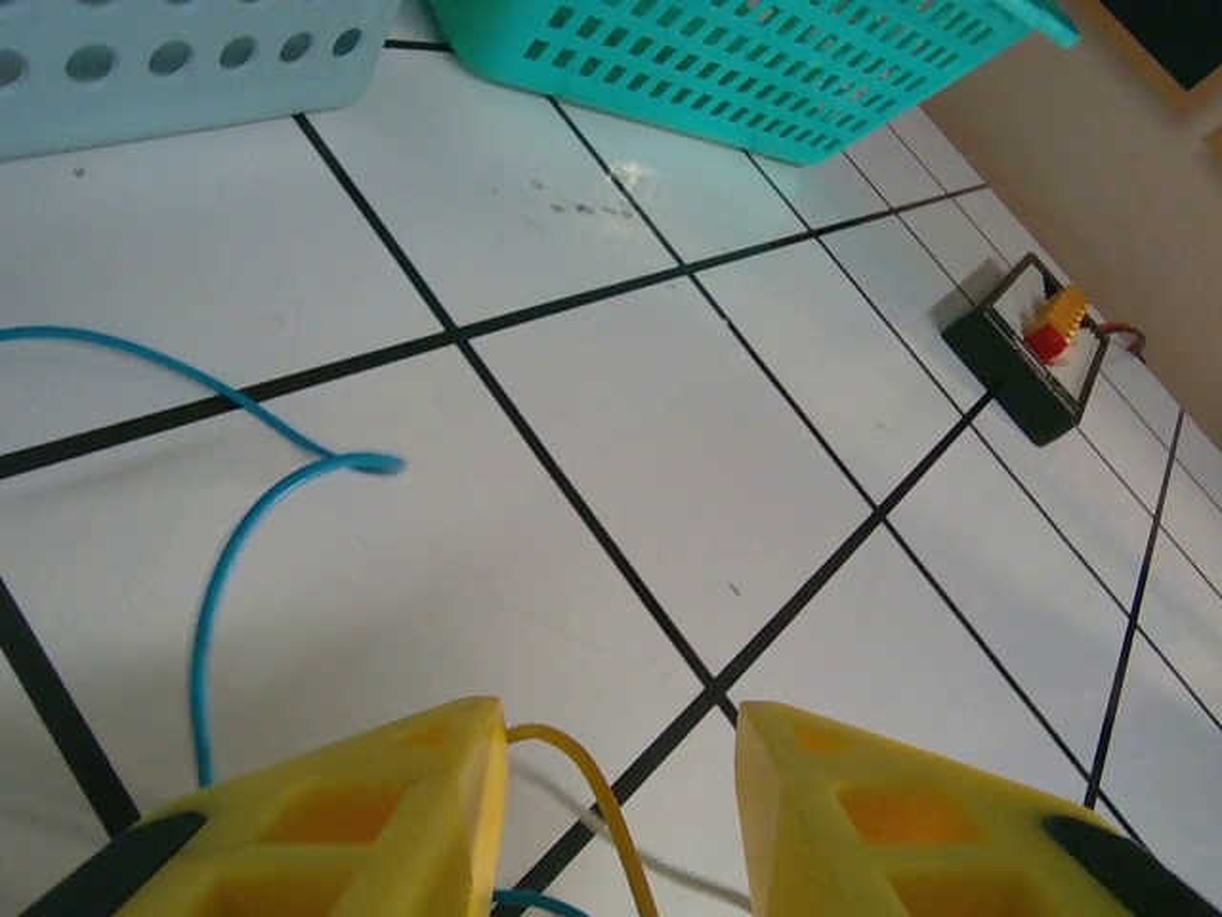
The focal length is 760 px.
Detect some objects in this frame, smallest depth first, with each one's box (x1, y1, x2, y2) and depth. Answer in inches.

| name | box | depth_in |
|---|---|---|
| yellow cable | [506, 724, 659, 917] | 5.0 |
| light blue plastic basket | [0, 0, 397, 159] | 5.1 |
| white cable | [512, 760, 752, 915] | 5.4 |
| teal plastic basket | [432, 0, 1079, 164] | 10.9 |

